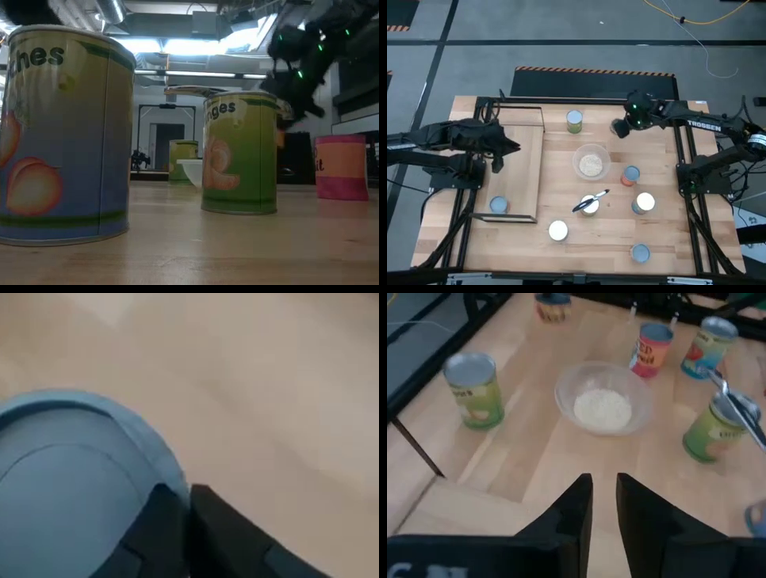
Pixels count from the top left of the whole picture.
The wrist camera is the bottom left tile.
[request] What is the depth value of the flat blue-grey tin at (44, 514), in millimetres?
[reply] 108 mm
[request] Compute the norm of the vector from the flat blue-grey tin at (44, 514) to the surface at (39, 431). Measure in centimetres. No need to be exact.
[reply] 2 cm
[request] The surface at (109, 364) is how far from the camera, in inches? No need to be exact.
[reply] 10 in
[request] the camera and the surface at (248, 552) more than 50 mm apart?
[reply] Yes
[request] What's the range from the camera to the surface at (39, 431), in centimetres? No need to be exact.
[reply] 11 cm
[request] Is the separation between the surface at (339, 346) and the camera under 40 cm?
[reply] Yes
